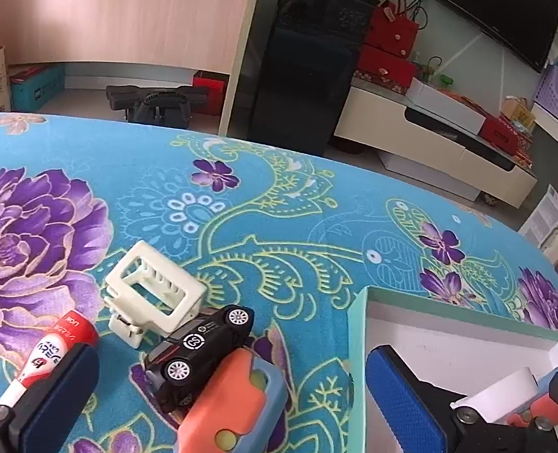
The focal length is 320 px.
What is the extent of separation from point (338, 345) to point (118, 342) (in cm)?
13.8

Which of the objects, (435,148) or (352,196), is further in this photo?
(435,148)

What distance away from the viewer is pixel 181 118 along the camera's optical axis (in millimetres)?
1124

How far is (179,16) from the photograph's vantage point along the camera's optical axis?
1.035 m

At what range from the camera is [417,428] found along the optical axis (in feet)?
0.238

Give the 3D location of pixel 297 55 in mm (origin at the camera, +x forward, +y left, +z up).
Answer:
(1040, -86, 613)

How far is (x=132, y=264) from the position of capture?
0.169 metres

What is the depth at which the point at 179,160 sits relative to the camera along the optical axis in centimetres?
28.8

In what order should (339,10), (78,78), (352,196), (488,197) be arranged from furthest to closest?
1. (488,197)
2. (78,78)
3. (339,10)
4. (352,196)

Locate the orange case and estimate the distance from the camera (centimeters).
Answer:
(229,421), 13.0 centimeters

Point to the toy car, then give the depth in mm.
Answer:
(202,355), 141 mm

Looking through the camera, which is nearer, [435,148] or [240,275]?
[240,275]

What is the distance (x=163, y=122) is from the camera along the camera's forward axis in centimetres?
112.4

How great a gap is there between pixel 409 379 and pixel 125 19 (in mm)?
1439

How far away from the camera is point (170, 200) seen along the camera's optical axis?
24.7 centimetres

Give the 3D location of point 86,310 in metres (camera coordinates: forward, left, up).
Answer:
(0.161, 0.114, -0.049)

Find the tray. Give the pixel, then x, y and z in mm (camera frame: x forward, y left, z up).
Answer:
(354, 384), at (164, -46, -88)

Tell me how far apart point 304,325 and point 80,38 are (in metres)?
1.471

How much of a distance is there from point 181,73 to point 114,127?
1202 mm

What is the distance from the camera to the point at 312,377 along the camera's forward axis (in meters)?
0.179
